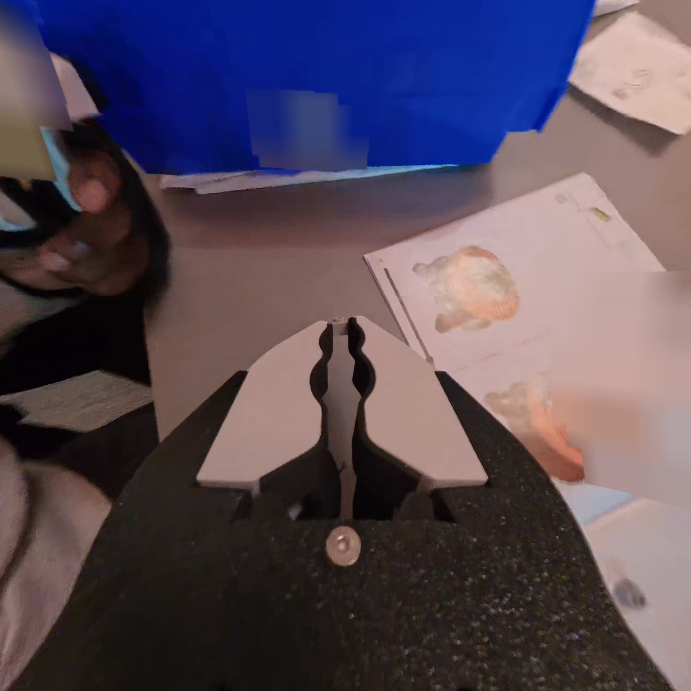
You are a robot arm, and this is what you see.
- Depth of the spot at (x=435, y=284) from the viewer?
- about 195 millimeters
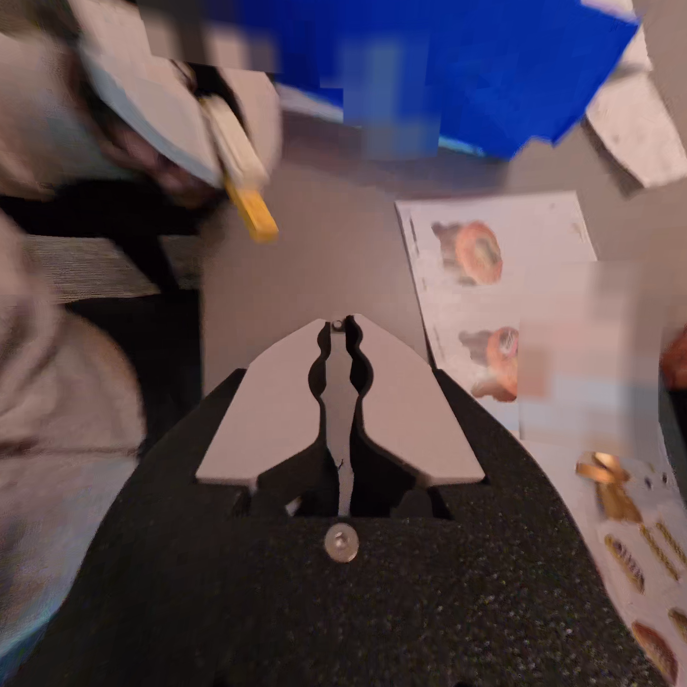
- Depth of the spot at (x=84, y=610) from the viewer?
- about 45 millimeters
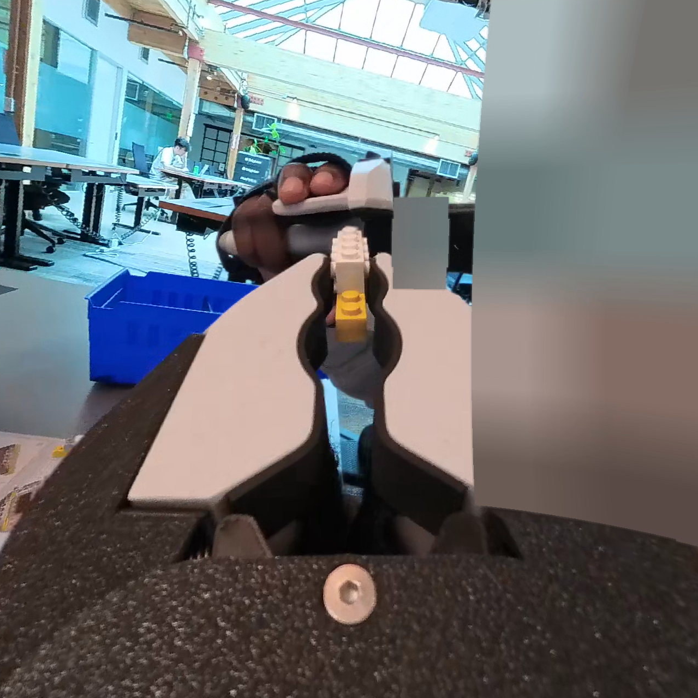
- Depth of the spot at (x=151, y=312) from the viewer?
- about 501 millimeters
